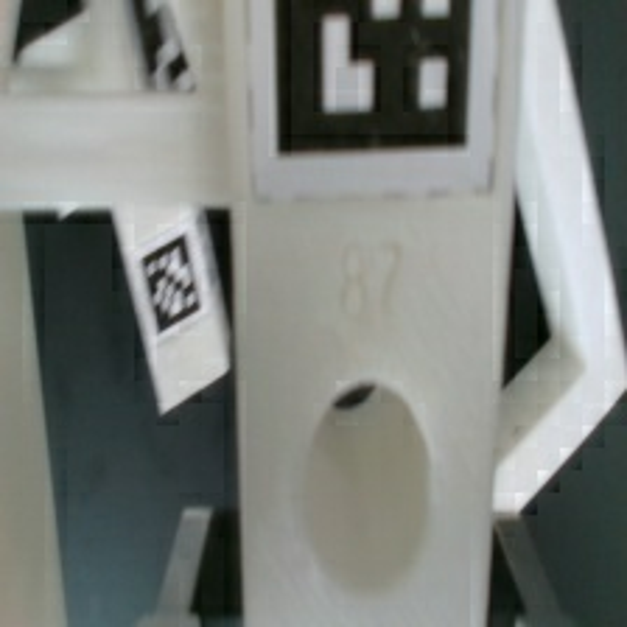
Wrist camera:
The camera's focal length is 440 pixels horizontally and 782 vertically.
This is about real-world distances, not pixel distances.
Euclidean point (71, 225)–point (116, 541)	9.8 cm
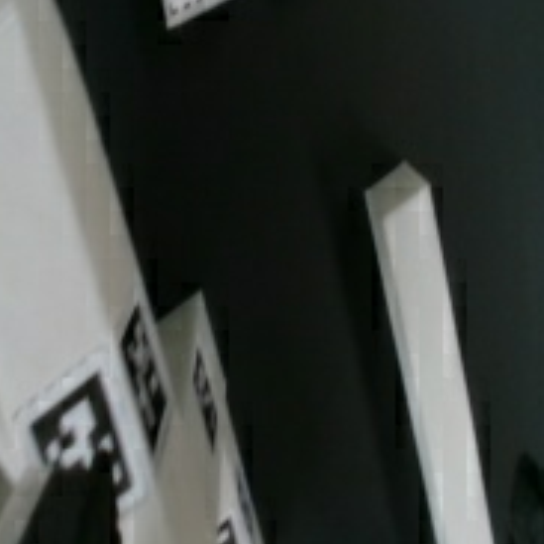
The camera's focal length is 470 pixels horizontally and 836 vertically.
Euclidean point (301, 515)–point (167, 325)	9.1 cm
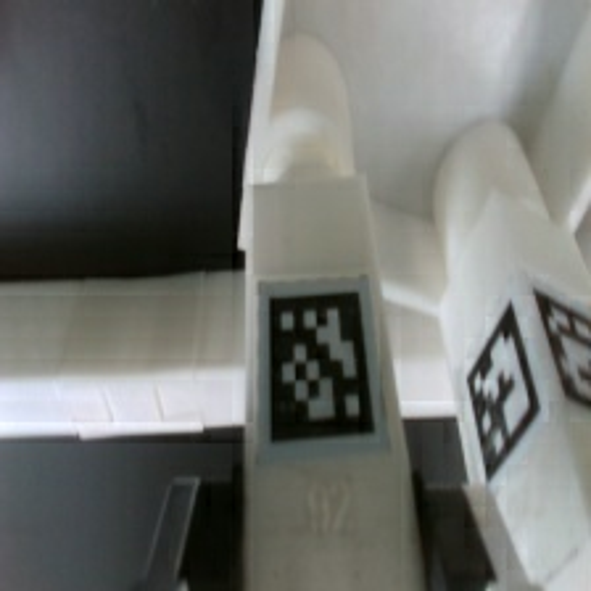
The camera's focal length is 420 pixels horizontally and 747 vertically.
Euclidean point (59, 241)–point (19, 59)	4.6 cm
